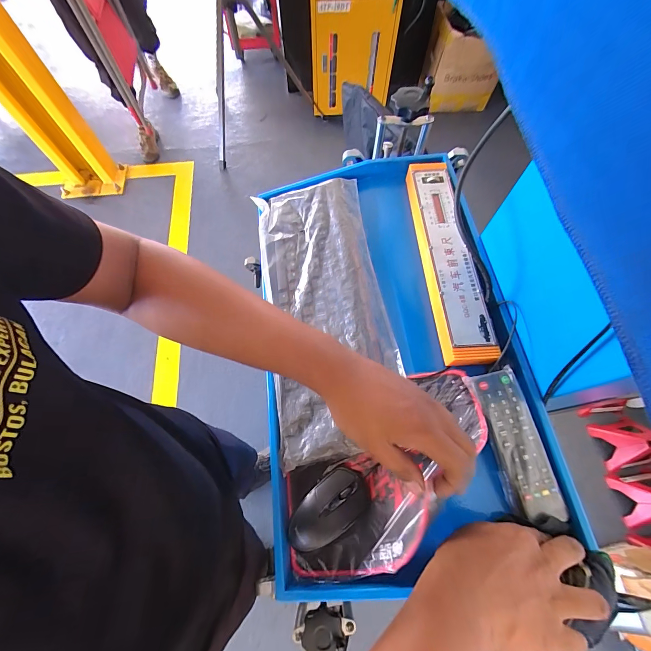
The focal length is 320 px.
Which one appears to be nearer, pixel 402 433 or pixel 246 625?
pixel 402 433

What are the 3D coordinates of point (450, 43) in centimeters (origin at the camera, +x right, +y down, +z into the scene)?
(65.9, -149.6, 168.3)

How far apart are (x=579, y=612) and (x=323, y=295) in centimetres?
41.3

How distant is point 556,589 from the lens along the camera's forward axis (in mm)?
264

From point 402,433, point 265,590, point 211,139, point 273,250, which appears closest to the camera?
point 402,433

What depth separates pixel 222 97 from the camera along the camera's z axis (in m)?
2.096

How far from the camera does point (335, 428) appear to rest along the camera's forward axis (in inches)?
15.73

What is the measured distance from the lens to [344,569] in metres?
0.362

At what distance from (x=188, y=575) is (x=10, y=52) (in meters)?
2.062

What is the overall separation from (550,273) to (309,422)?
43.4 centimetres

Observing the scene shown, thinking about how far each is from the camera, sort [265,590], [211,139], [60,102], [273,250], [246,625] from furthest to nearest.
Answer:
[211,139]
[60,102]
[246,625]
[265,590]
[273,250]

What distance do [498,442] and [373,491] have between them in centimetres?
15.7

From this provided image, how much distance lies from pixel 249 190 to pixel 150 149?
0.690 m

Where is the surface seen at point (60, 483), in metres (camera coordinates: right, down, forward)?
(-0.158, 0.094, 0.189)

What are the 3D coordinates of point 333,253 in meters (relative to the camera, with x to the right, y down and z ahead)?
(0.013, -0.112, 0.493)

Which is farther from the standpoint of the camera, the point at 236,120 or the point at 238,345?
the point at 236,120

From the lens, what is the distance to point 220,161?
1.948m

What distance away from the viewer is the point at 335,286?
0.473m

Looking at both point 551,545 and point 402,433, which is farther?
point 551,545

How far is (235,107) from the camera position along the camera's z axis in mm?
2190

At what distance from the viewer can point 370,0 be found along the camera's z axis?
148.4 centimetres

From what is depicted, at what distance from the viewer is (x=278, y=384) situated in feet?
1.439

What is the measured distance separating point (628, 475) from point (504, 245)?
139.2cm
